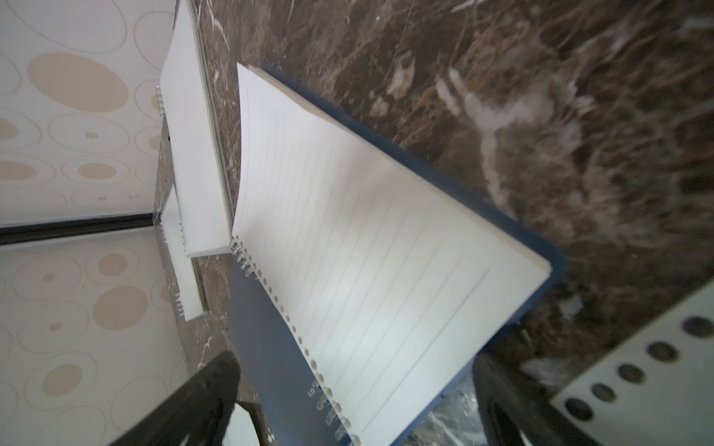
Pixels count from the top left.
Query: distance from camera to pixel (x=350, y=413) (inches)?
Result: Roughly 6.0 in.
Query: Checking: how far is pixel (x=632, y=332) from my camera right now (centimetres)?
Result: Around 6.7 cm.
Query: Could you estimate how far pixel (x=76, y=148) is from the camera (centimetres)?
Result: Its depth is about 47.5 cm.
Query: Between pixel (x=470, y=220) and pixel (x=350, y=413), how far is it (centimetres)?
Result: About 13.4 cm apart.
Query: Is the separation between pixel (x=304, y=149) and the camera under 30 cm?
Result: Yes
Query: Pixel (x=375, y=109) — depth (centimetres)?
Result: It's about 11.7 cm away.
